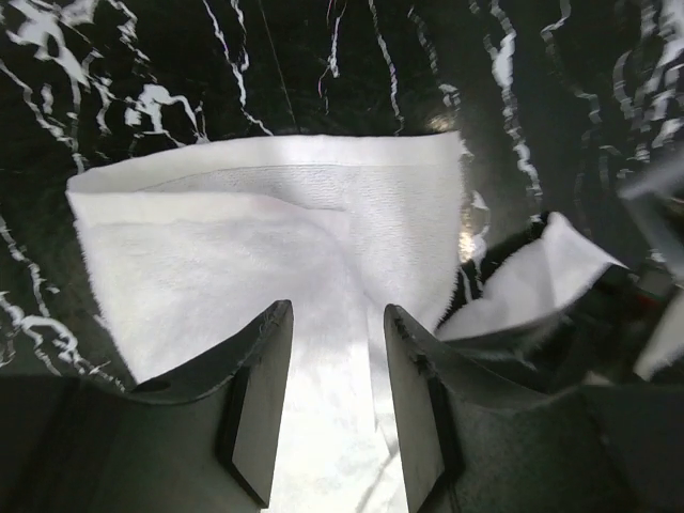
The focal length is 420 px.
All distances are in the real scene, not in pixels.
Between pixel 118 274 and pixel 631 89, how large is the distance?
1.056 ft

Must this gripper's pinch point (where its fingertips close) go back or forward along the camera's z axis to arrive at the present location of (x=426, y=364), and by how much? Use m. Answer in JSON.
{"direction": "back", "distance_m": 0.061}

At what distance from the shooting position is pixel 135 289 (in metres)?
0.21

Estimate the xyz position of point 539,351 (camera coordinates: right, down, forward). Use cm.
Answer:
(8.5, 3.9, 18.0)

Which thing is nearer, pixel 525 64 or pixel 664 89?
pixel 525 64

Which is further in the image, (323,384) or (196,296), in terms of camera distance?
(323,384)

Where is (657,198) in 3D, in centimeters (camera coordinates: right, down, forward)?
(9.9, -2.0, 12.9)

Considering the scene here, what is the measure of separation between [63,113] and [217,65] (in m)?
0.07

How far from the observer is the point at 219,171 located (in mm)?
215

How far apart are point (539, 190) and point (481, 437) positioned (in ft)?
0.83

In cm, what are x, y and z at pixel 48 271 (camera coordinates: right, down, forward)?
(-14.8, 0.6, 20.7)

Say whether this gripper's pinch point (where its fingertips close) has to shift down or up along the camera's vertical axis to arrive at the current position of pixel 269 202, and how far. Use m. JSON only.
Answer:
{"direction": "up", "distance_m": 0.049}

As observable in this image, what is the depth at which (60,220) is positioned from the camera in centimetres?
20.3

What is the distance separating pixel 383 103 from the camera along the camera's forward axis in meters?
0.23

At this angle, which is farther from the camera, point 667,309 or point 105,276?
point 105,276

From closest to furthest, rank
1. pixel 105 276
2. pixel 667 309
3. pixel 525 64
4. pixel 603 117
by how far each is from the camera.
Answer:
pixel 667 309, pixel 105 276, pixel 525 64, pixel 603 117

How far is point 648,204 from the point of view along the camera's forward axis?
13.1cm

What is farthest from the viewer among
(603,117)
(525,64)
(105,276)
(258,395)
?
(603,117)

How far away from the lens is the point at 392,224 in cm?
24.6

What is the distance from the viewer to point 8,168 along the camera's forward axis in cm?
19.1

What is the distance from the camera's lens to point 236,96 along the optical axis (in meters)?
0.21

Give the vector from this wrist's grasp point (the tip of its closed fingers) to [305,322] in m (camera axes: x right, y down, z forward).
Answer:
(-0.020, 0.015, 0.083)

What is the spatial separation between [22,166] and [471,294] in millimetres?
257

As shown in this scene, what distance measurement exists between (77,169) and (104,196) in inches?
0.81

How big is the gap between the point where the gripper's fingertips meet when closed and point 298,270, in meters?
0.08

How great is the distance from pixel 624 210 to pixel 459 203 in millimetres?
130

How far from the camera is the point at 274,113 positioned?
0.703 ft
